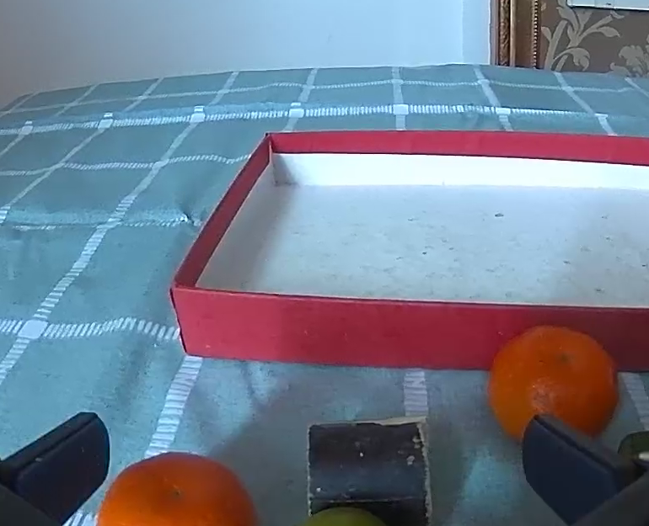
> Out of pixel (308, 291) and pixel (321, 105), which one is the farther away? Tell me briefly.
Out of pixel (308, 291) and pixel (321, 105), the one further from the camera is pixel (321, 105).
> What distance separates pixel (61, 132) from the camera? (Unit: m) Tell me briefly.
Seen from the camera, pixel (61, 132) lies at a depth of 0.548 metres.
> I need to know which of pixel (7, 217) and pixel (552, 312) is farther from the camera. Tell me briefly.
Ranking pixel (7, 217) and pixel (552, 312) by depth, the farther comes out as pixel (7, 217).
